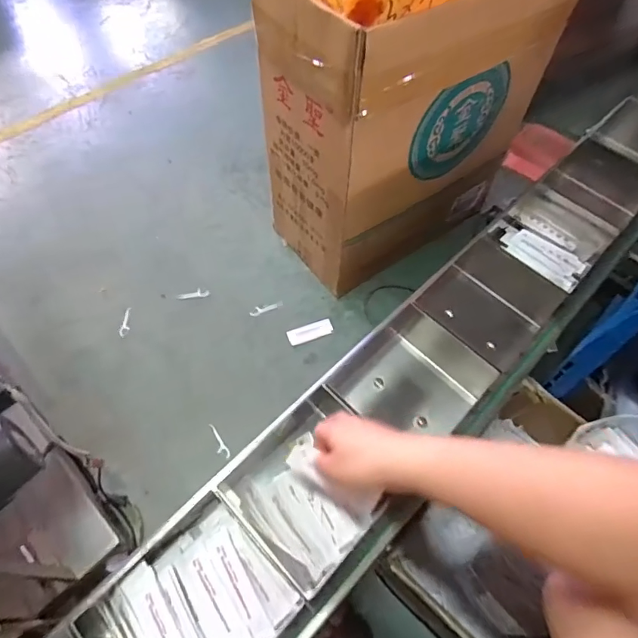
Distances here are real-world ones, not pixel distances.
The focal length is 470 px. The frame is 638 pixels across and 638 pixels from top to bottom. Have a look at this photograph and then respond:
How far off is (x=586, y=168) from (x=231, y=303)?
0.749m

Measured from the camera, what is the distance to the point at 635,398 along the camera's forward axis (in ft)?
2.421

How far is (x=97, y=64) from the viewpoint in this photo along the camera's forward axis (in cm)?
155.0

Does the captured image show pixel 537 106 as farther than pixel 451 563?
Yes

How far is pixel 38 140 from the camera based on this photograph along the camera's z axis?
4.363 feet

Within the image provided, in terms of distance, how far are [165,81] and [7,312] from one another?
0.920 metres

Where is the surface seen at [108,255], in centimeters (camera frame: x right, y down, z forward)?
(-49.4, -15.0, 108.0)

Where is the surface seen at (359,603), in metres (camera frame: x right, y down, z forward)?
(0.061, 0.431, 0.746)

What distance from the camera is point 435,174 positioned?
86.7cm

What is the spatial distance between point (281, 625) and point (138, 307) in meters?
0.739

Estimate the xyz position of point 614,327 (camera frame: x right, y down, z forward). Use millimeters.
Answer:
(384, 9, 621)

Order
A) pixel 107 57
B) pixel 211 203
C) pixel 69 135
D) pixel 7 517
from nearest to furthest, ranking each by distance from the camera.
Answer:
1. pixel 7 517
2. pixel 211 203
3. pixel 69 135
4. pixel 107 57

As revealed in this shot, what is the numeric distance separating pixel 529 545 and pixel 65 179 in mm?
1309

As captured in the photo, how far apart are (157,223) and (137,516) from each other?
0.654 m

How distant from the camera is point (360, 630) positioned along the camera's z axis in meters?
0.745

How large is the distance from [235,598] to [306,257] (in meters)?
0.731

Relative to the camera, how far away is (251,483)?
1.749 ft

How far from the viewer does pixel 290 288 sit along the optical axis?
3.422 feet

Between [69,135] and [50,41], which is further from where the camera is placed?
[50,41]

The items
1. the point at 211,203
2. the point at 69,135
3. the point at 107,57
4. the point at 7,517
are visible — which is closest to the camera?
the point at 7,517

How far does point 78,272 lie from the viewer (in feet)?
3.472

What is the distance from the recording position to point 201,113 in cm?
139.5

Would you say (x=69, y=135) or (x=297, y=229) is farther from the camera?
(x=69, y=135)
